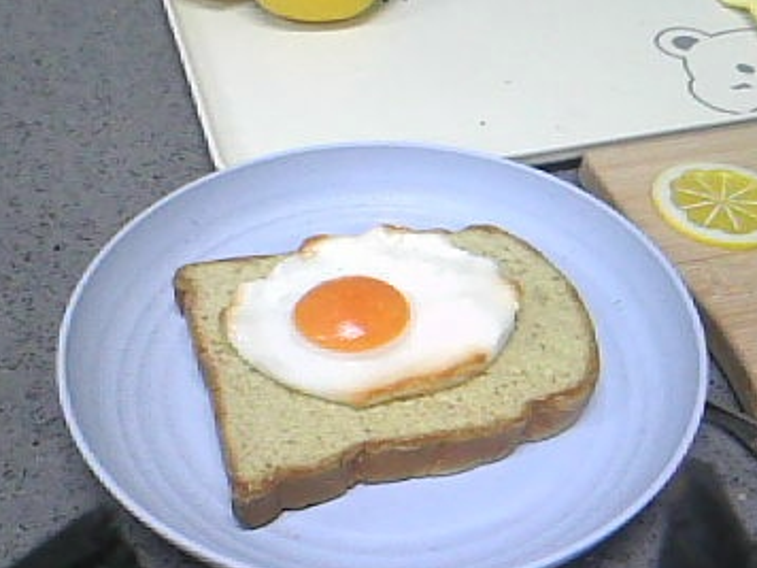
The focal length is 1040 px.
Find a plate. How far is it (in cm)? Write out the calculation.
Location: (419, 541)
Opposite edges: (58, 373), (704, 373)
Span in the image = 704 - 58 = 646 px
True span ~ 21.5 cm
Distance = focal length * true span / span in the image = 1040 * 21.5 / 646 = 34.6 cm
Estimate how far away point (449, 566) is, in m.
0.322
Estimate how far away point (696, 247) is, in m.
0.429
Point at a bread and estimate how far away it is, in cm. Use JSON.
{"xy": [298, 447], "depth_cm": 33.2}
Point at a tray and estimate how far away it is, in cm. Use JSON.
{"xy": [539, 32], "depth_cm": 58.4}
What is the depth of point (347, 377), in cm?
34.4
